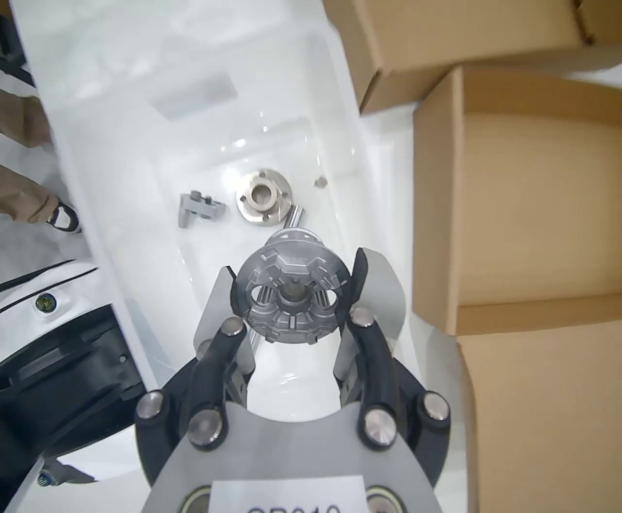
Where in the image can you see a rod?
[293,216]

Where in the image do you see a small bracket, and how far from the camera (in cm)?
(199, 208), 23.3 cm

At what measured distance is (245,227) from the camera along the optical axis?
0.818 feet

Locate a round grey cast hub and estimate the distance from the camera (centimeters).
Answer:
(292, 291), 12.2 centimeters

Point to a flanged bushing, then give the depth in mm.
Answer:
(265, 197), 237 mm

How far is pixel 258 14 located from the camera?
0.736 ft

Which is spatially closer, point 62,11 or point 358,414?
point 358,414

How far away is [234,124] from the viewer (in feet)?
0.777

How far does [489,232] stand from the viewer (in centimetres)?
24.8

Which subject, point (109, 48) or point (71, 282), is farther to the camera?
point (71, 282)

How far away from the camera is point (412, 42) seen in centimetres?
17.0

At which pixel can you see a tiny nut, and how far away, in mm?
[319, 183], 245 mm

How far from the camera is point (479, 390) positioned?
0.631ft

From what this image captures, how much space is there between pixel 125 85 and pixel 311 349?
34.0 centimetres

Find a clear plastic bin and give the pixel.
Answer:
[292,127]

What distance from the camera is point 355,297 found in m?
0.100

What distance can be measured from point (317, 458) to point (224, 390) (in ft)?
0.100

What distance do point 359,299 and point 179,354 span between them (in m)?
0.249

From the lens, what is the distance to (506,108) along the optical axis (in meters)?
0.220

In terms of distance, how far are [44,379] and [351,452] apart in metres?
0.739

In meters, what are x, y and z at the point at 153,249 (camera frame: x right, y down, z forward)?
(-0.159, -0.001, 0.249)

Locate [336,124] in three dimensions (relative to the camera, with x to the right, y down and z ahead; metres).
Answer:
(0.034, -0.128, 0.238)

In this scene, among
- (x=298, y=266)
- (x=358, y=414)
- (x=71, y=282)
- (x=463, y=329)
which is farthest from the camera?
(x=71, y=282)
